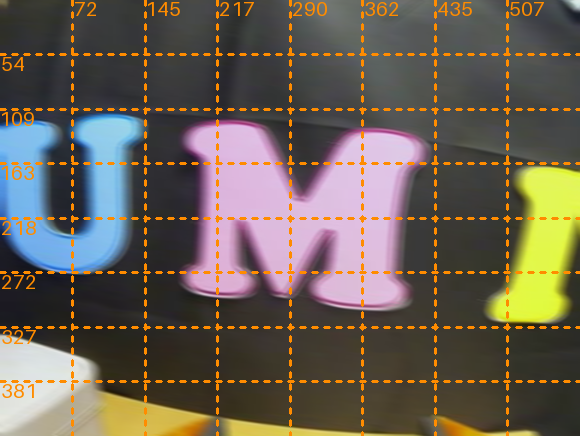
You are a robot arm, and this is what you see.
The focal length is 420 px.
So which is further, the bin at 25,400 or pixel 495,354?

I think pixel 495,354.

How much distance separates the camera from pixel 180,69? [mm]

About 574mm.

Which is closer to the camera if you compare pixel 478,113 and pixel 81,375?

That's pixel 81,375.

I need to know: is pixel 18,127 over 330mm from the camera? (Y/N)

Y

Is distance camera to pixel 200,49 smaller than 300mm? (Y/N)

N

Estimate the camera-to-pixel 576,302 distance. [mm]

Roughly 567mm.

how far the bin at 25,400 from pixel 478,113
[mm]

approx 688mm

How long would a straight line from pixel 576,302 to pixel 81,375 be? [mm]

My estimate is 757mm.

